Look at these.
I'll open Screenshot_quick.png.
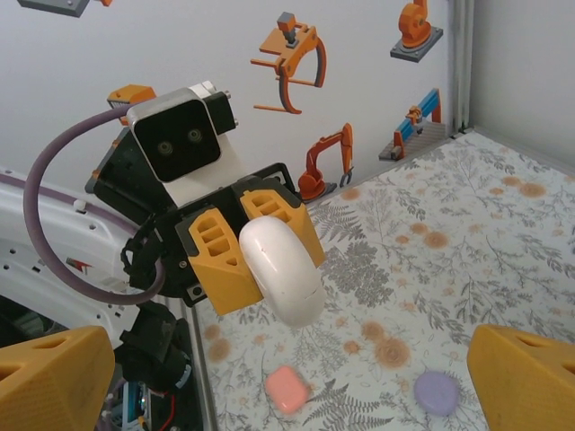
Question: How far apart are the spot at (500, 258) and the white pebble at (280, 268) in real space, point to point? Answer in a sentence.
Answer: In the real scene, the spot at (500, 258) and the white pebble at (280, 268) are separated by 529 mm, point to point.

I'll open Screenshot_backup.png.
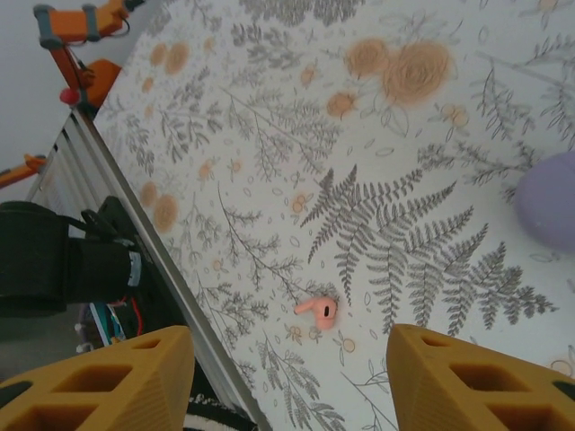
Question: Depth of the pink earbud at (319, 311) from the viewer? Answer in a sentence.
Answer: The estimated depth of the pink earbud at (319, 311) from the camera is 236 mm.

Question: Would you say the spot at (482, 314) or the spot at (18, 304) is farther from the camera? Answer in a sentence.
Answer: Looking at the spot at (482, 314) and the spot at (18, 304), the one further back is the spot at (18, 304).

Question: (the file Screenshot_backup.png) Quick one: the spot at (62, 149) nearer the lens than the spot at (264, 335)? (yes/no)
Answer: No.

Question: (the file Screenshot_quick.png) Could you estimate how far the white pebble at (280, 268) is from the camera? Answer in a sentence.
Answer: Measured from the camera, the white pebble at (280, 268) is 133 mm away.

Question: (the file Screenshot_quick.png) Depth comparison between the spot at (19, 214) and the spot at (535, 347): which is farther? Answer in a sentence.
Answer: Of the spot at (19, 214) and the spot at (535, 347), the camera is farther from the spot at (19, 214).

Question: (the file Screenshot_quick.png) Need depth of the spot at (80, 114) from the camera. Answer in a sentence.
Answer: From where the picture was taken, the spot at (80, 114) is about 597 mm away.

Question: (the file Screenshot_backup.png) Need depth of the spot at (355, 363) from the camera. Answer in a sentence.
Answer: Along the camera's viewing axis, the spot at (355, 363) is 229 mm out.

